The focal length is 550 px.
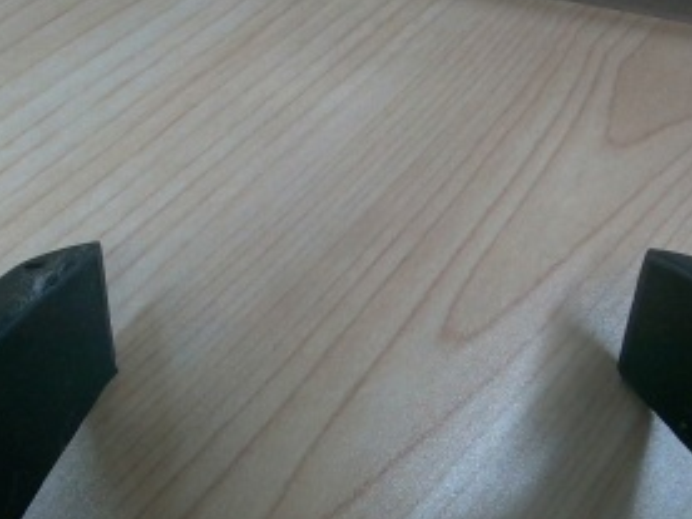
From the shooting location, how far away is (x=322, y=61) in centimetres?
12.6

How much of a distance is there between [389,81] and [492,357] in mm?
66

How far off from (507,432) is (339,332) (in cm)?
3.3

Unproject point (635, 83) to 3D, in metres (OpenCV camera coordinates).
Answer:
(0.067, -0.041, 0.128)

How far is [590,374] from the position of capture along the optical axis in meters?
0.099

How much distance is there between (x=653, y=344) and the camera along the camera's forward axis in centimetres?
8.3

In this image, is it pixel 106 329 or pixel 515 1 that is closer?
pixel 106 329

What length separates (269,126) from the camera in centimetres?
11.8

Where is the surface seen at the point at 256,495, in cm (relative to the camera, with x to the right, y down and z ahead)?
(-1.4, 3.8, 8.7)

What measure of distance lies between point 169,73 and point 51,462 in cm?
8.7

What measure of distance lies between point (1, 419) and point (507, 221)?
0.092 m

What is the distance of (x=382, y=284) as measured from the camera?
104 mm

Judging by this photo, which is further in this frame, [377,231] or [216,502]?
[377,231]

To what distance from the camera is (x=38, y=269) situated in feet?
0.240

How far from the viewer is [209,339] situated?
0.097 metres

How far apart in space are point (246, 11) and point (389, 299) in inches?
3.21

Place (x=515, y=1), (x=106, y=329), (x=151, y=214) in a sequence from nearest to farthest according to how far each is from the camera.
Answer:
(x=106, y=329)
(x=151, y=214)
(x=515, y=1)

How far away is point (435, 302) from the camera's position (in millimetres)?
103

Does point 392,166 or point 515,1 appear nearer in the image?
point 392,166

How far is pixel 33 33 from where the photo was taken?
0.126 meters

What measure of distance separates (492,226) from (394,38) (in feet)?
0.176

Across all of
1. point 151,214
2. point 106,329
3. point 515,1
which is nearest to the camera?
point 106,329

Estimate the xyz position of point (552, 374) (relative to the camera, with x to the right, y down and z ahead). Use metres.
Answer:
(0.036, 0.020, 0.099)
